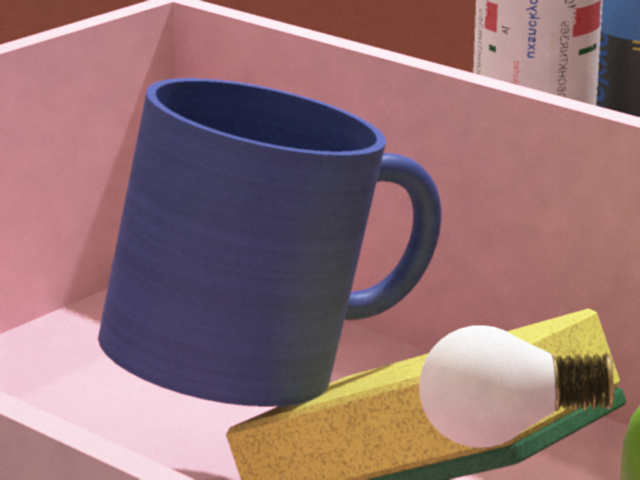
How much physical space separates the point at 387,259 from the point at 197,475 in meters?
0.139

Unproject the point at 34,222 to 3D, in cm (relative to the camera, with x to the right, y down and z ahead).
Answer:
(-11.5, -0.7, 84.3)

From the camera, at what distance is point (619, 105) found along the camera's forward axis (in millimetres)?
922

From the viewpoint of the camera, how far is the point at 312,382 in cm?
68.6

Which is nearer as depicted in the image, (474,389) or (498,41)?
(474,389)

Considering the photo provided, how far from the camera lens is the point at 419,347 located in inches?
32.90

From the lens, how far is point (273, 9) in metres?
3.694

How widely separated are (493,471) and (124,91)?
0.772 feet

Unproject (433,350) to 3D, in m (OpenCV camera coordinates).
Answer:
(0.033, 0.032, 0.606)

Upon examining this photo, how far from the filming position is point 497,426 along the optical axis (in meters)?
0.595

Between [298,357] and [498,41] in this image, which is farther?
[498,41]

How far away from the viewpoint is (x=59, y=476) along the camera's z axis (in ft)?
1.717

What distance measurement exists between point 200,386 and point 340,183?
0.260ft

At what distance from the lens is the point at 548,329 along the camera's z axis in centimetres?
65.8

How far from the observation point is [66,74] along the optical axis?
0.835m

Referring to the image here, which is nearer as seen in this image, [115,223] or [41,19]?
[115,223]

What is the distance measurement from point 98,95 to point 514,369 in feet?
1.020
